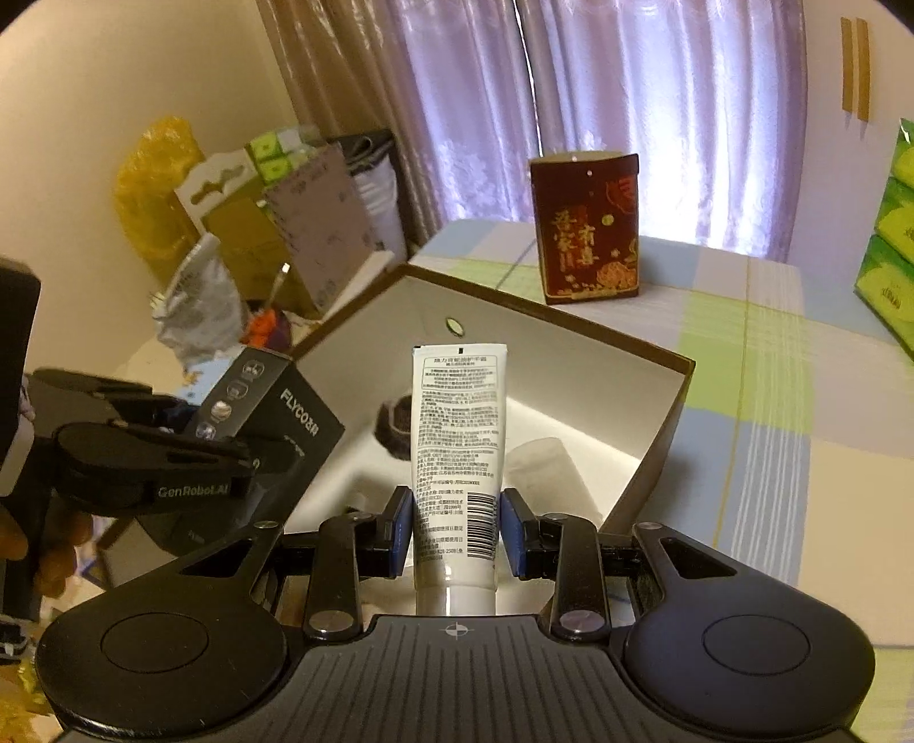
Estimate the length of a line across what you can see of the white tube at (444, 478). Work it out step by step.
Actual size ≈ 2.7 cm
Endpoints: (411, 478), (502, 480)
Apparent size = √((502 − 411)² + (480 − 478)²) = 91 px
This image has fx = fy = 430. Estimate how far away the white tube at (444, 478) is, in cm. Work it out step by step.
Depth = focal length × actual size ÷ apparent size = 430 × 2.7 ÷ 91 = 12.8 cm
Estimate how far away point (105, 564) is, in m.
0.20
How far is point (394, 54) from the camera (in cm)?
108.6
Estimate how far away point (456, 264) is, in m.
0.53
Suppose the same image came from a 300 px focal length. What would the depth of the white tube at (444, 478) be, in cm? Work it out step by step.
Depth = focal length × actual size ÷ apparent size = 300 × 2.7 ÷ 91 = 8.9 cm
